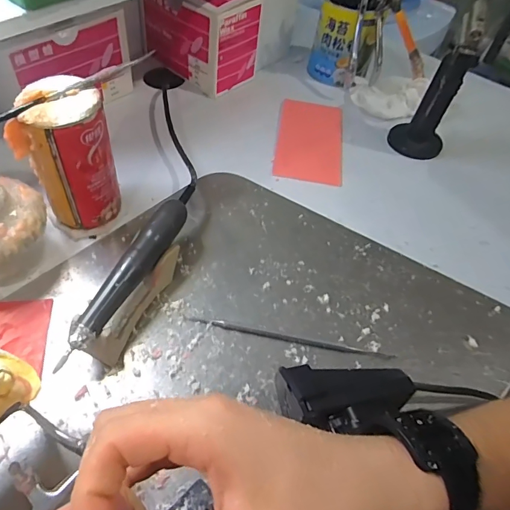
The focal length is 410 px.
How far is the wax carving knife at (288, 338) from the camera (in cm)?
32.8
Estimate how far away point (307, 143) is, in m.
0.484
